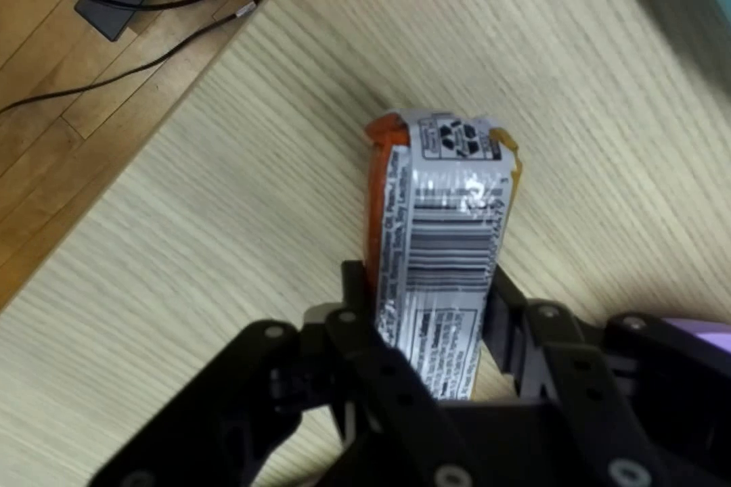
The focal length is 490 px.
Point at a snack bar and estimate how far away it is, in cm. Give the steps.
Location: (454, 223)
Endpoints: (367, 254), (497, 255)
Size in the image = sqrt((497 - 367)^2 + (255 - 254)^2) = 130 px
Actual size ≈ 3.7 cm
Distance from the camera = focal length * actual size / size in the image = 490 * 3.7 / 130 = 13.9 cm
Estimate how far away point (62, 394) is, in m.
0.241
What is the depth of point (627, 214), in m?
0.207
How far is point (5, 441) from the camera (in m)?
0.253
